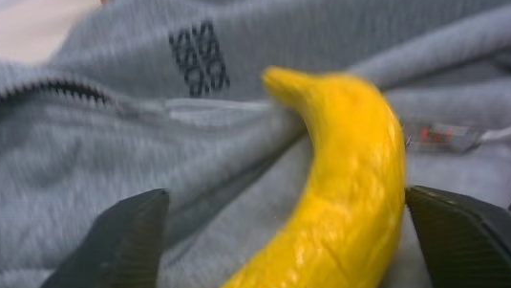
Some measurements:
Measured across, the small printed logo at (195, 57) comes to 2 cm.
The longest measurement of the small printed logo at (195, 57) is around 3 cm.
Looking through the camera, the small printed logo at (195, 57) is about 17 cm away.
